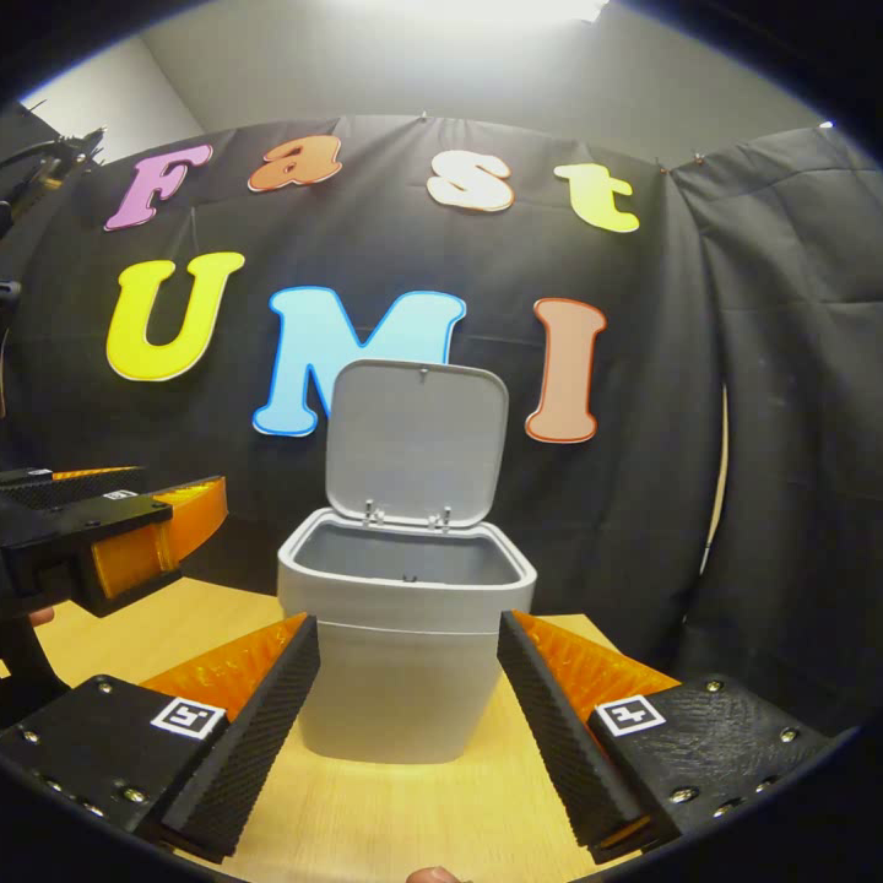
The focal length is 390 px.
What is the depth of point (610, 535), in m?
0.71
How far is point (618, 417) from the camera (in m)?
0.69
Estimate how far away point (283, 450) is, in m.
0.65
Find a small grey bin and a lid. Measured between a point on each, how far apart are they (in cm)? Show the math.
Small grey bin: at (401, 657), depth ≈ 26.7 cm
Lid: at (418, 415), depth ≈ 41.9 cm
Difference in the image plane ≈ 22.9 cm
Depth difference = 41.9 - 26.7 = 15.2 cm
Total distance = √(difference in the image plane² + depth difference²) = √(22.9² + 15.2²) = 27.5 cm
